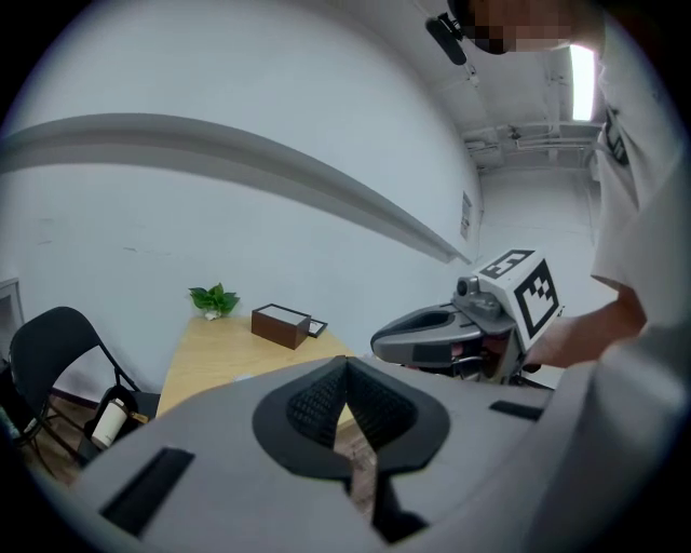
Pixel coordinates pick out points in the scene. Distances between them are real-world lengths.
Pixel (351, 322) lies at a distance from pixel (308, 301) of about 38 centimetres.
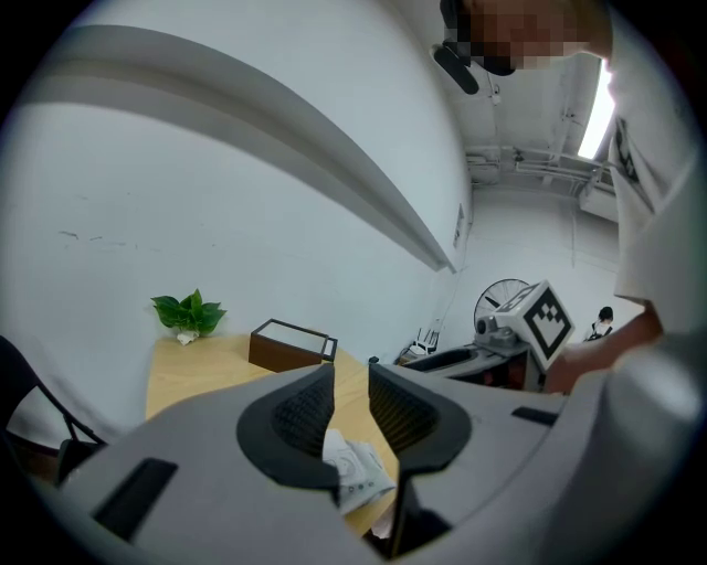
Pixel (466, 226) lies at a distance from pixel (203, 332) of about 315 centimetres.
